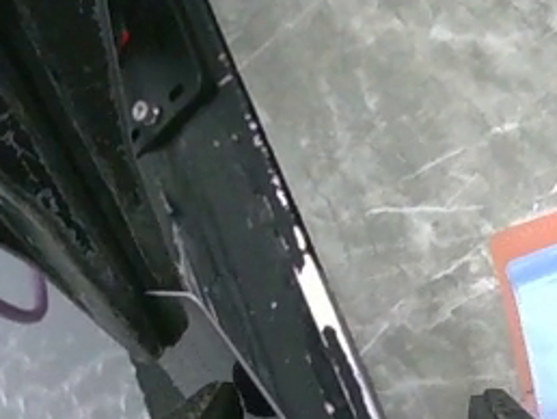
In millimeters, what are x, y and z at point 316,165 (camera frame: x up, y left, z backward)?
(19, -17, -372)

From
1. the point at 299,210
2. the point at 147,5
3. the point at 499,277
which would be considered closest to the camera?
the point at 499,277

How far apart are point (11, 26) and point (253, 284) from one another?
0.264 m

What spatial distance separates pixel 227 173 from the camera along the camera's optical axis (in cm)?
40.7

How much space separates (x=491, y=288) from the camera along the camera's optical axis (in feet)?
1.001

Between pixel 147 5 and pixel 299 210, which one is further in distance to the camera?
pixel 147 5

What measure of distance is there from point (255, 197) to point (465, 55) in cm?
11.6

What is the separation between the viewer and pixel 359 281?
13.60 inches

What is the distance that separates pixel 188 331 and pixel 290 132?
0.776 feet

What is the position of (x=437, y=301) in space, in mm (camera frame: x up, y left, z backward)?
(-35, -61, -319)

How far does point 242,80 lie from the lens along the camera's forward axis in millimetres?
413

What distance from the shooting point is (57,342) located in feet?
1.535

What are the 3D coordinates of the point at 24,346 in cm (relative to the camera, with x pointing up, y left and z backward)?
(-7.7, 14.0, -48.7)

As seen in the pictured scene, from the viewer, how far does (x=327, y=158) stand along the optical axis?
36.9cm

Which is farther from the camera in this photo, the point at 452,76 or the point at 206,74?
the point at 206,74

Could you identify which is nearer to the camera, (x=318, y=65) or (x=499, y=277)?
(x=499, y=277)

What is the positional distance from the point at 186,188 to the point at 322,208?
0.282 ft

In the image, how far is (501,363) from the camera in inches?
11.67

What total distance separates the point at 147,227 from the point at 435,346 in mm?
191

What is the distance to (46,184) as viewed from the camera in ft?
0.447

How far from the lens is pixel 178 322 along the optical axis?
158mm

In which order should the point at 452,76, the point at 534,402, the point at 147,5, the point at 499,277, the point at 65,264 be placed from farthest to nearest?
the point at 147,5 > the point at 452,76 > the point at 499,277 > the point at 534,402 > the point at 65,264

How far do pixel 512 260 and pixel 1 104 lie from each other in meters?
0.211
